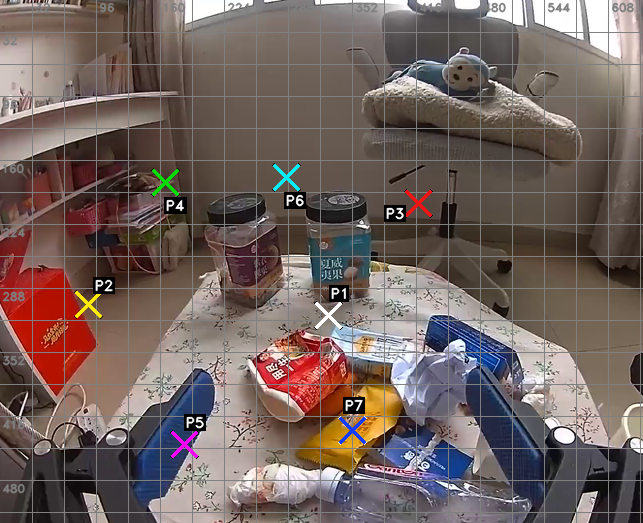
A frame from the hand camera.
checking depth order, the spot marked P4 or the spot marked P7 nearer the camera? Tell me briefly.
The nearer one is the spot marked P7.

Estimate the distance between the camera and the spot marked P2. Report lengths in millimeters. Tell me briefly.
Around 1035 mm.

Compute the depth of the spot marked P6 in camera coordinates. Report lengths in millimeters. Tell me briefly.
That's 1341 mm.

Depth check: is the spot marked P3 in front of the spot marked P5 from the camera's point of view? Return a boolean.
false

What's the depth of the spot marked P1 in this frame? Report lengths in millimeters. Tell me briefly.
It's about 465 mm away.

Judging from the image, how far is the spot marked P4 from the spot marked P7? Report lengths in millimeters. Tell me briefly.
I get 1266 mm.

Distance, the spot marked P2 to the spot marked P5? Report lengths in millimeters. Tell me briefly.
Around 1357 mm.

